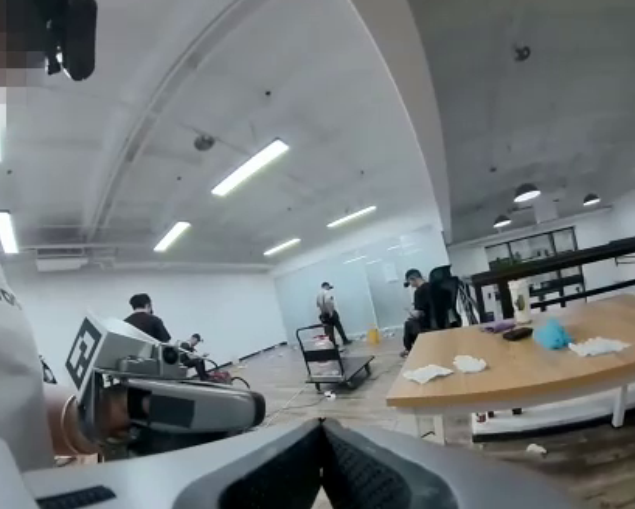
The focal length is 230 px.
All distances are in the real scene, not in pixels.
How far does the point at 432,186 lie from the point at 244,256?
5022mm

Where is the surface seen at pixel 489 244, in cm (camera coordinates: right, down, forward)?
(497.1, -48.9, 597.7)

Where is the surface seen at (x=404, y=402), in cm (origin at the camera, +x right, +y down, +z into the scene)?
(22.9, 37.7, 50.4)

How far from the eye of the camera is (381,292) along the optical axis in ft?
17.827

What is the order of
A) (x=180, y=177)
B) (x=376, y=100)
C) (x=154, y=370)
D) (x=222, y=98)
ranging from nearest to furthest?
(x=154, y=370), (x=222, y=98), (x=376, y=100), (x=180, y=177)

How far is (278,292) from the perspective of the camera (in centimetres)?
648.2

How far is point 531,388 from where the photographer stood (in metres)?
0.357

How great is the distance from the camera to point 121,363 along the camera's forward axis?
5.46 inches

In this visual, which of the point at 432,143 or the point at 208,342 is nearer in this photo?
the point at 432,143

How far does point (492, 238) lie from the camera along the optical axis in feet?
19.543

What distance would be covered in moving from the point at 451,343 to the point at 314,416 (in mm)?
1678

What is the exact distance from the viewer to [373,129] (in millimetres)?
3638

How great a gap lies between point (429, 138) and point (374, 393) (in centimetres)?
248.0

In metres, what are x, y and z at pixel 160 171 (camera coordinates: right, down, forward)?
(-2.424, -1.390, 3.334)

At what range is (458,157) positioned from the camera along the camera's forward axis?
4.100 meters

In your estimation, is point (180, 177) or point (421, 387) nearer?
point (421, 387)

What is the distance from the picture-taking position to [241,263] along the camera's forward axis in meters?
6.225

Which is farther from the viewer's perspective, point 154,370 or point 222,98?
point 222,98

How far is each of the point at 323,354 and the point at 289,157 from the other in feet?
10.465

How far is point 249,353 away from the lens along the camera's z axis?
18.454ft

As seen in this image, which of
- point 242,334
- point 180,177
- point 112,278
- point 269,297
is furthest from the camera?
point 269,297

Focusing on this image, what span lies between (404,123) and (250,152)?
96.64 inches

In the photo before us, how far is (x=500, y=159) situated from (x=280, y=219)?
5224 mm
